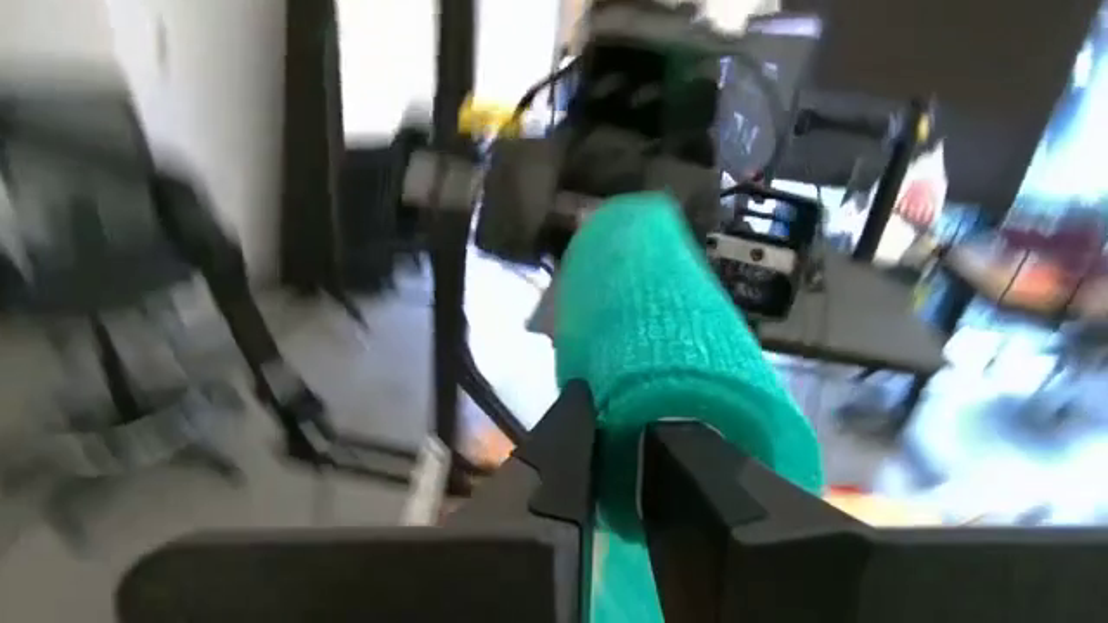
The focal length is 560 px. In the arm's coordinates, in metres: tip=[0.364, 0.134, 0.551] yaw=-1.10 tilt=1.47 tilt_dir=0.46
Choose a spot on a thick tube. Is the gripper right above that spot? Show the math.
Thick tube: at (667, 321)
Spot straight below the gripper: (618, 407)
Error right in the picture: about 0.007 m
Error up in the picture: about 0.002 m
Picture right, in the arm's axes = (cos(yaw), sin(yaw)) = (cos(-1.10), sin(-1.10)) = (0.454, -0.891)
Picture up, in the arm's axes = (-sin(yaw), cos(yaw)) = (0.891, 0.454)
Move = error right * picture right + error up * picture up = 0.007 * (0.454, -0.891) + 0.002 * (0.891, 0.454) = (0.005, -0.005) m
New position = tip + move = (0.364, 0.134) + (0.005, -0.005) = (0.369, 0.129) m
Length of the move = sqrt(0.005^2 + (-0.005)^2) = 0.007 m
Lined up (within 0.02 m)? 0.007 < 0.02, so yes
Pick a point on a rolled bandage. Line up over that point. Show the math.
Rolled bandage: at (610, 404)
Spot straight below the gripper: (618, 407)
Error right in the picture: about -0.004 m
Error up in the picture: about -0.014 m
Picture right, in the arm's axes = (cos(yaw), sin(yaw)) = (cos(-1.10), sin(-1.10)) = (0.454, -0.891)
Picture up, in the arm's axes = (-sin(yaw), cos(yaw)) = (0.891, 0.454)
Move = error right * picture right + error up * picture up = -0.004 * (0.454, -0.891) + (-0.014) * (0.891, 0.454) = (-0.014, -0.003) m
New position = tip + move = (0.364, 0.134) + (-0.014, -0.003) = (0.350, 0.131) m
Length of the move = sqrt((-0.014)^2 + (-0.003)^2) = 0.014 m
Already lined up (within 0.02 m)? 0.014 < 0.02, so yes
